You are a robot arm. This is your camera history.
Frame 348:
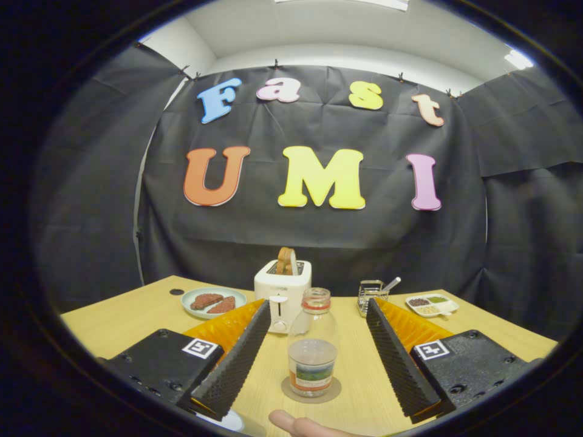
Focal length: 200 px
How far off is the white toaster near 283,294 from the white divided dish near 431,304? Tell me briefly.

The distance is about 0.448 m.

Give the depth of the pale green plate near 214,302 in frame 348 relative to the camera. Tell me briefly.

0.503 m or so.

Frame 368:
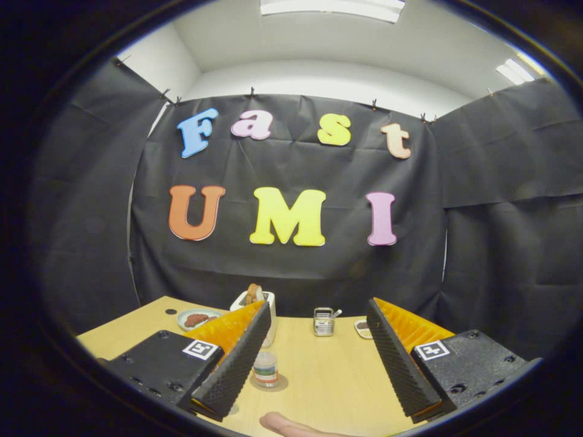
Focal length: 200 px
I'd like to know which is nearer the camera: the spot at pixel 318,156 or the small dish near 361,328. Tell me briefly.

It looks like the small dish near 361,328 is nearer.

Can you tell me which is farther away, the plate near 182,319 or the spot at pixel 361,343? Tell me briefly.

My answer is the plate near 182,319.

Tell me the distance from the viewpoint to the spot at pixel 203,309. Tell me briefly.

0.692 m, roughly.

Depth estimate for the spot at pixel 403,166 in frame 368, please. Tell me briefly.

0.971 m or so.

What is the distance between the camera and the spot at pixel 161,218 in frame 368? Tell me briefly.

The depth is 0.915 m.

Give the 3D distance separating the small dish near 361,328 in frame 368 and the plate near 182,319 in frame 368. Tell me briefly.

The distance is about 0.687 m.

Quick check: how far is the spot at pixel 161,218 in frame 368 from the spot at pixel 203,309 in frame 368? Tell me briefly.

I get 0.586 m.

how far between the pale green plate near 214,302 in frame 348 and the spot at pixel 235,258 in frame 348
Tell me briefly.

roughly 0.277 m

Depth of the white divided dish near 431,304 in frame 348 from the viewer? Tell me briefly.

I'd estimate 0.429 m.

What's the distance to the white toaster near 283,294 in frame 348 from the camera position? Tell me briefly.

The depth is 0.371 m.

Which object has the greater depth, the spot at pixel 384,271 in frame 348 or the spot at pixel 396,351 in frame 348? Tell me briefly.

The more distant is the spot at pixel 384,271 in frame 348.

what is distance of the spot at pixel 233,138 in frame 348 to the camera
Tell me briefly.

0.846 m, roughly.

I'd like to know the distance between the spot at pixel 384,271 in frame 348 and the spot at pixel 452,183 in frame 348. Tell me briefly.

I'd say 0.597 m.

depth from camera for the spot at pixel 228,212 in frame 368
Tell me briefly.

The spot at pixel 228,212 in frame 368 sits about 0.927 m away.

